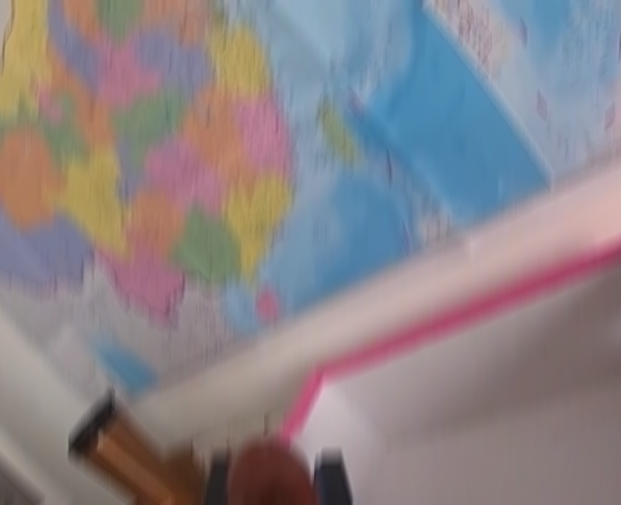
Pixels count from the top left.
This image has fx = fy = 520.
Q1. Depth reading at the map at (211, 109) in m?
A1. 0.383

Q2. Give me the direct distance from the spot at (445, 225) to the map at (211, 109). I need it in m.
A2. 0.192

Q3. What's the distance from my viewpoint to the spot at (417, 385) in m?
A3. 0.393

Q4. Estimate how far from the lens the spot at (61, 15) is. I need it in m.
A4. 0.387

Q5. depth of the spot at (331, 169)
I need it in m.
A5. 0.369

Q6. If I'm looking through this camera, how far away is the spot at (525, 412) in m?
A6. 0.362

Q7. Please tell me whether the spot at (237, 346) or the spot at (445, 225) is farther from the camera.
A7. spot at (237, 346)

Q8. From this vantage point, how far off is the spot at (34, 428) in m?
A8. 1.045

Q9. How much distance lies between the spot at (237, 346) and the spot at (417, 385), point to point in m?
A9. 0.206

